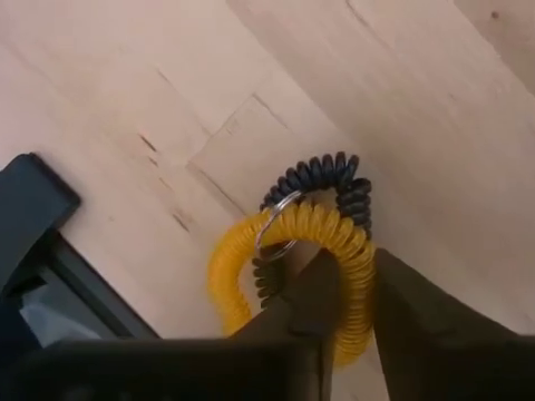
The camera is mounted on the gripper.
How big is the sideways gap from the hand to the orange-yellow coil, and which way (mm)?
left by 14 millimeters
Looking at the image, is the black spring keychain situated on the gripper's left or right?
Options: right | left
left
